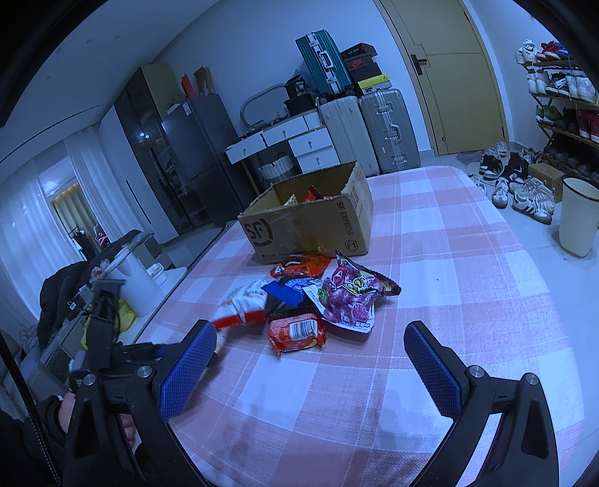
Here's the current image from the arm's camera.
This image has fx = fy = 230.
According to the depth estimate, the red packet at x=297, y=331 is 11 inches from the camera.
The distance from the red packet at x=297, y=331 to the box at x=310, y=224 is 7 inches.
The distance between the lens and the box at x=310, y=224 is 15 inches.
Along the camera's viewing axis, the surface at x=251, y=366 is 11 inches out.
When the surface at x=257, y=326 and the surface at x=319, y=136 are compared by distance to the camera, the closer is the surface at x=257, y=326.
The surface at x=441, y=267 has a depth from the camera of 11 inches.
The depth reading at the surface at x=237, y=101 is 92 inches.
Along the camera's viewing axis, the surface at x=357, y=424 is 7 inches out.
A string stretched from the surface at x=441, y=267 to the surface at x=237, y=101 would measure 121 inches.
